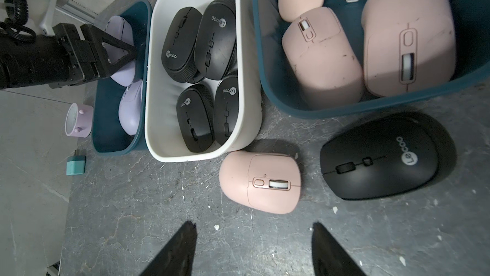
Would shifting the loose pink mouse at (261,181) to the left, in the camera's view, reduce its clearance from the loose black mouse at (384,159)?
no

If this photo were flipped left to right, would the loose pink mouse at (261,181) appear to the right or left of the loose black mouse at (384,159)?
right

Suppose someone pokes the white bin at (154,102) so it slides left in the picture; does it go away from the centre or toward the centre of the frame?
away from the centre

